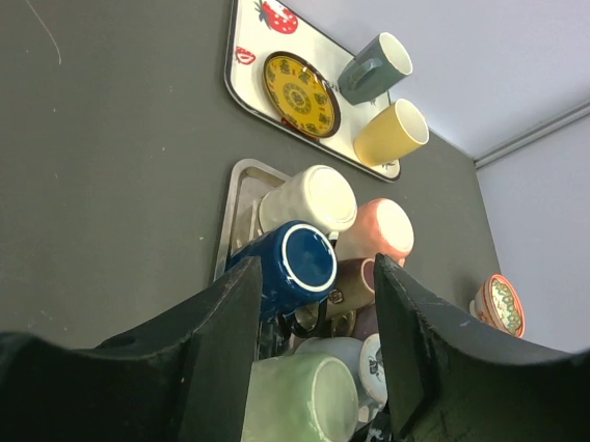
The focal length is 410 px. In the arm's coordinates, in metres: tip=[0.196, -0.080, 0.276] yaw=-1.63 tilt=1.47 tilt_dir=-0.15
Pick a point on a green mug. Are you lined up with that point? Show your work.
Green mug: pixel (298, 405)
Where the gripper would land, going straight down: (101, 370)
Error right in the image ≈ 0.129 m
Error up in the image ≈ -0.022 m
Image right, in the arm's axes = (cos(yaw), sin(yaw)) = (cos(-1.63), sin(-1.63)) = (-0.059, -0.998)
Image up, in the arm's axes = (-sin(yaw), cos(yaw)) = (0.998, -0.059)
Move = error right × image right + error up × image up = 0.129 × (-0.059, -0.998) + (-0.022) × (0.998, -0.059) = (-0.030, -0.127) m
New position = tip + move = (0.196, -0.080) + (-0.030, -0.127) = (0.166, -0.207) m
Length of the move = √((-0.030)² + (-0.127)²) = 0.130 m
Lined up (within 0.02 m)? 0.130 ≥ 0.02, so no
